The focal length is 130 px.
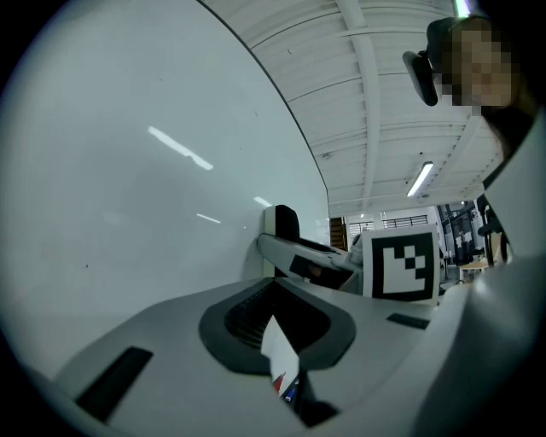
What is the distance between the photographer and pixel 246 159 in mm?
190

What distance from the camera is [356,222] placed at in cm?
351.4

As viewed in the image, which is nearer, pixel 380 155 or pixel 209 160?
pixel 209 160

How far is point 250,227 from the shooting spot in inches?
7.06

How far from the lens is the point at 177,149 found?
10.1 cm

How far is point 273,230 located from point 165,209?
12.8 cm

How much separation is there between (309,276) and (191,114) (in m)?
0.22

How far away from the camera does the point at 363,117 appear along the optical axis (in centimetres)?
109.5

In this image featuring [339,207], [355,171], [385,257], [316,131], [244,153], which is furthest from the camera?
[339,207]

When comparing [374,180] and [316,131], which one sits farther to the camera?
[374,180]

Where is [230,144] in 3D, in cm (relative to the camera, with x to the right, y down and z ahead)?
(-6.1, -10.4, 16.3)

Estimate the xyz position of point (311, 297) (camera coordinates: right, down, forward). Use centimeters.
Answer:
(2.3, 5.0, 7.1)

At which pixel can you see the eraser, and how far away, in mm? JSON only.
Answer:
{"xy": [286, 223], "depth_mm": 190}

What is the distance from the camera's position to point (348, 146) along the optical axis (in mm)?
1554

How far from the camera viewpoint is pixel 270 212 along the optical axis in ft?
0.62

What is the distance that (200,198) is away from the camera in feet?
0.40

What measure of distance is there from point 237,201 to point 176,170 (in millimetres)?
82

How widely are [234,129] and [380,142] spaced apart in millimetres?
2081
